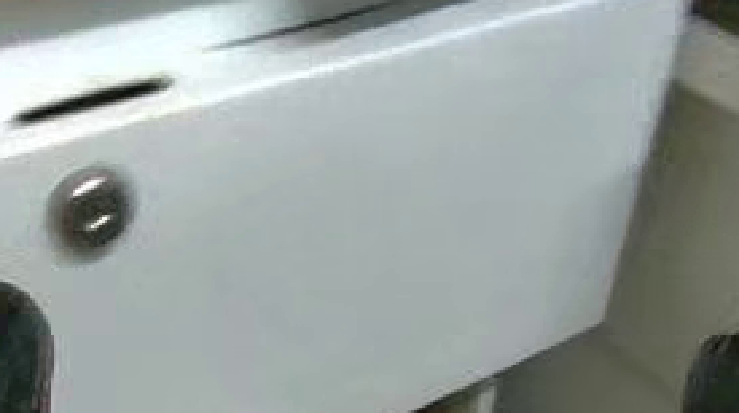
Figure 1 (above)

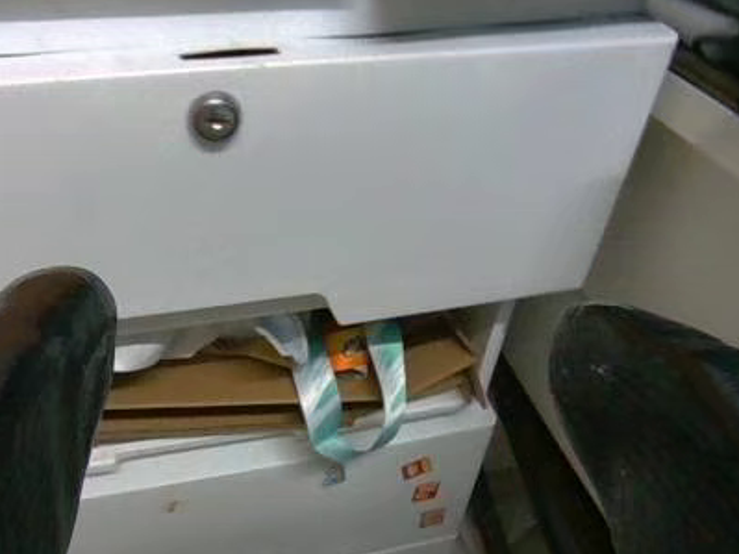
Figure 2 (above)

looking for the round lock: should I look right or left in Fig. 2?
Left
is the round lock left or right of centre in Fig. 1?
Left
